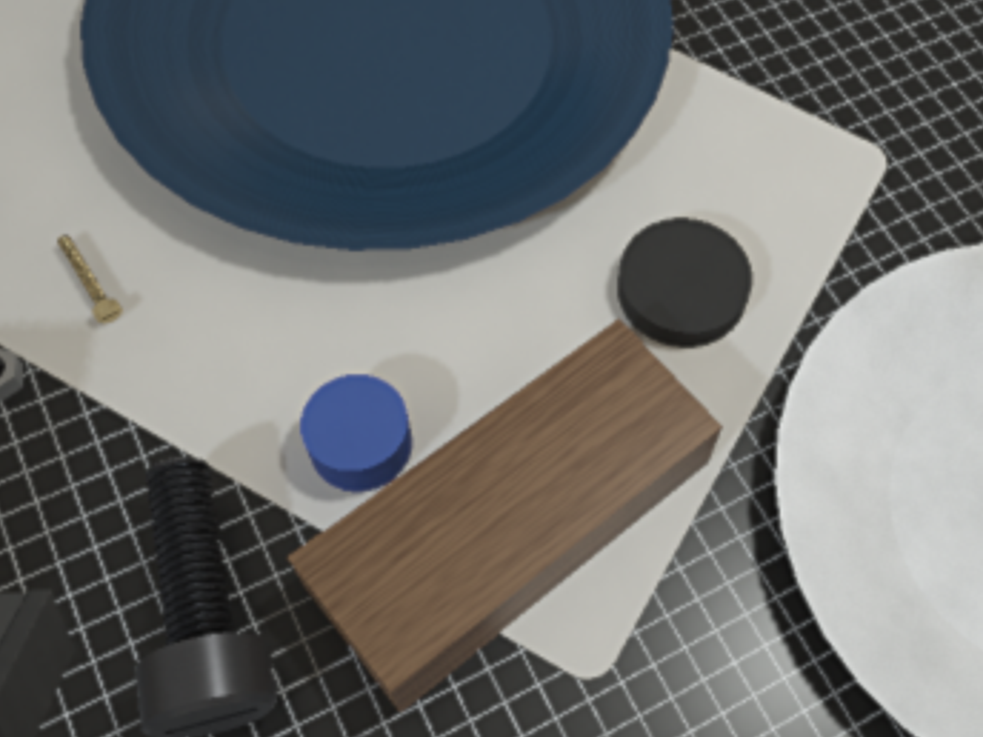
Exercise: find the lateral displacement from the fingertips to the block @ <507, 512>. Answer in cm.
3.3 centimetres left
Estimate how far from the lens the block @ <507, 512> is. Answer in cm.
around 36.3 centimetres
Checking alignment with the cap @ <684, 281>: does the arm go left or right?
right
